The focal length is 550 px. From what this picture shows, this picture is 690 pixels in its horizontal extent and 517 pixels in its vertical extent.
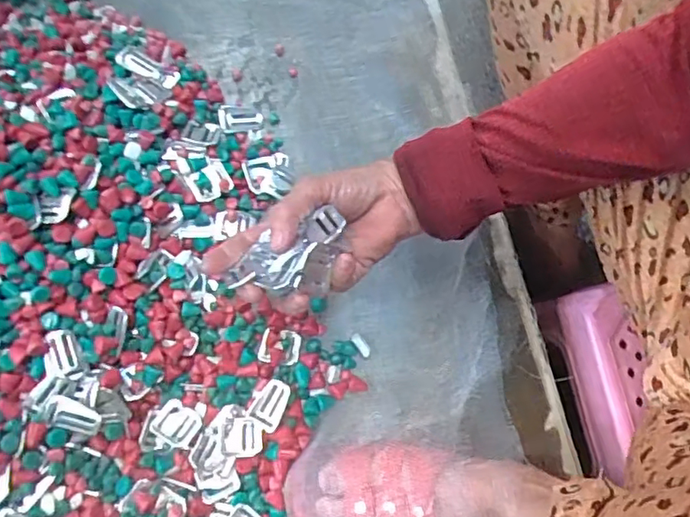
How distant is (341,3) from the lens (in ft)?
1.886

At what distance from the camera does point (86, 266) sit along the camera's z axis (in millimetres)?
436

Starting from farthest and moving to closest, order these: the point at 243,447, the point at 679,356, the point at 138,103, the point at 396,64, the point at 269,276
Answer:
the point at 396,64, the point at 138,103, the point at 243,447, the point at 679,356, the point at 269,276

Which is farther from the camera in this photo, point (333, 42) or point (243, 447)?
point (333, 42)

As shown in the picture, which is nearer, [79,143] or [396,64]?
[79,143]

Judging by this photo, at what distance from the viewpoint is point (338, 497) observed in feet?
1.397

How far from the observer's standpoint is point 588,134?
0.334 m

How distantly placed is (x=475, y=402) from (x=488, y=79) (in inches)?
18.41

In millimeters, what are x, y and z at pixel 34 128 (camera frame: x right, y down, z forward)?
(-260, -108, 456)

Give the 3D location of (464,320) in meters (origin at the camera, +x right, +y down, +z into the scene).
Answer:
(0.105, 0.054, 0.479)

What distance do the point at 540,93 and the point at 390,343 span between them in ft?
0.781

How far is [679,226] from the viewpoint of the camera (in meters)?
0.385

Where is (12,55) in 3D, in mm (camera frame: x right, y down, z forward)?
(-306, -187, 502)

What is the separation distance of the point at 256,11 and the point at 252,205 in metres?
0.208

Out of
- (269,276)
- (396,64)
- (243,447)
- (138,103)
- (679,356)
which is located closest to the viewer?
(269,276)

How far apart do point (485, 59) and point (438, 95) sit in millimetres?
250

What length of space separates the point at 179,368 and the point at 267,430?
0.294 ft

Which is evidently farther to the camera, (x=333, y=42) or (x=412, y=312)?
(x=333, y=42)

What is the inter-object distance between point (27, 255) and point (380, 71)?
0.363 metres

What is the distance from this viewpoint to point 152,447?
44.6 cm

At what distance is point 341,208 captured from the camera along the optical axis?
0.371 metres

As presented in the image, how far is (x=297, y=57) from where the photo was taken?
1.827 feet

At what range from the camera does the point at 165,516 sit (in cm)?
41.2
